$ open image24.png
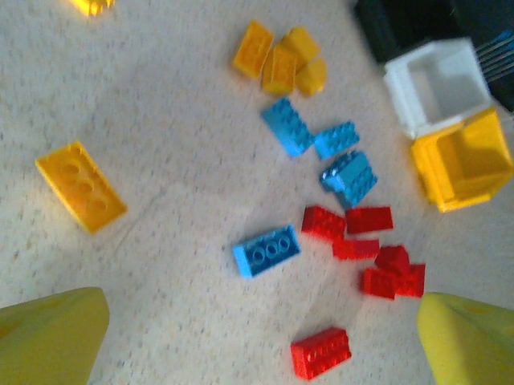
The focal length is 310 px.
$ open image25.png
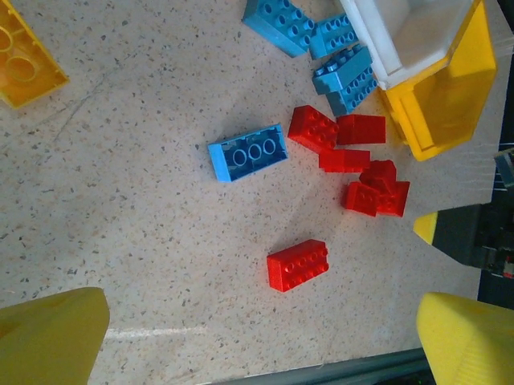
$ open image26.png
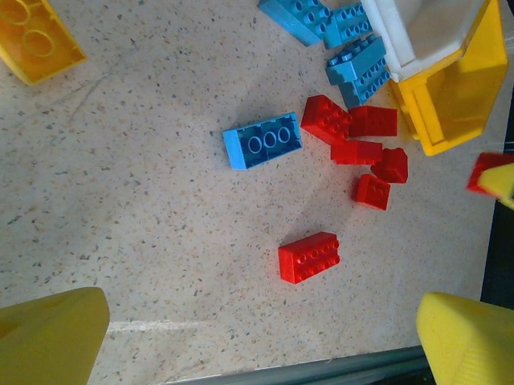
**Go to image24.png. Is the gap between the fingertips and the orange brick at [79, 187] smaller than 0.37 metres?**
Yes

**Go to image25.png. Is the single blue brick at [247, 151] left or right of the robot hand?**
left

